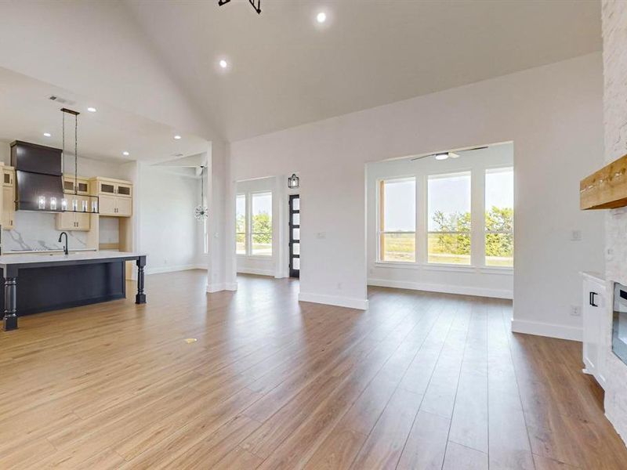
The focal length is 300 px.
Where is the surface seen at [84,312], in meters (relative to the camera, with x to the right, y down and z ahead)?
(-3.60, 1.21, 4.58)

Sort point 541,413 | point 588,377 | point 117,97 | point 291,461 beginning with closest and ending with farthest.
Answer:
point 291,461 < point 541,413 < point 588,377 < point 117,97

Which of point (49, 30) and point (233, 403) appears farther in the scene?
point (49, 30)

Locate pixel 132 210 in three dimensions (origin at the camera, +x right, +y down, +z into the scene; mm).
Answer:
(-5126, -700, 8312)

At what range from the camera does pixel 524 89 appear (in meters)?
3.81

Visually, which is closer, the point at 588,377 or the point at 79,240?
the point at 588,377

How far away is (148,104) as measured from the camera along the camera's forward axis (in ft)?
16.1

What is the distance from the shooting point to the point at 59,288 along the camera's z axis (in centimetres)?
466

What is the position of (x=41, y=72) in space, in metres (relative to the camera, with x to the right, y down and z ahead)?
(-3.43, -2.05, 3.66)

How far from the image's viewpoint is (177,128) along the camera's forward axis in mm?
5524

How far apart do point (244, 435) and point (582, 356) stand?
3.17m

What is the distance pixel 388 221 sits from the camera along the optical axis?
7137 mm

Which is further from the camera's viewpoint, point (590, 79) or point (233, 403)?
point (590, 79)

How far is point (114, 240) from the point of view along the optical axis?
28.0 feet

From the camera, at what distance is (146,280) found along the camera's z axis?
7.93 meters

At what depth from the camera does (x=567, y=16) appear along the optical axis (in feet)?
10.6

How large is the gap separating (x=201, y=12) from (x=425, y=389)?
17.2ft

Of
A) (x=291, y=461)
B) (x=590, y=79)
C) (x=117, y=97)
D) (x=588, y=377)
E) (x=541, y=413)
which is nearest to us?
(x=291, y=461)

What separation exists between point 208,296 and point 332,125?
3967 millimetres

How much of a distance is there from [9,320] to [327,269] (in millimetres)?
4436

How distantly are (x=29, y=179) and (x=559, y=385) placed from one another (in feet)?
30.1

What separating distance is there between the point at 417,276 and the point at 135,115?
20.5ft

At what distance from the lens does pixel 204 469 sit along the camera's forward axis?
60.8 inches
